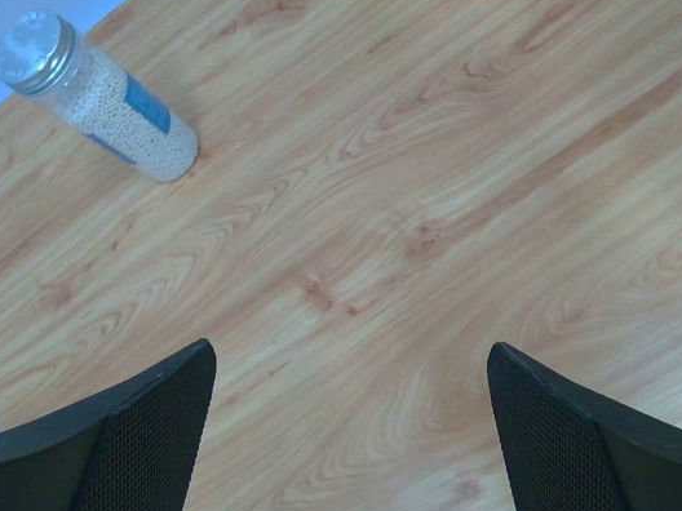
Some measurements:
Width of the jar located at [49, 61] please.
5.5 centimeters wide.
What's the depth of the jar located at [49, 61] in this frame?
32.0 centimeters, roughly.
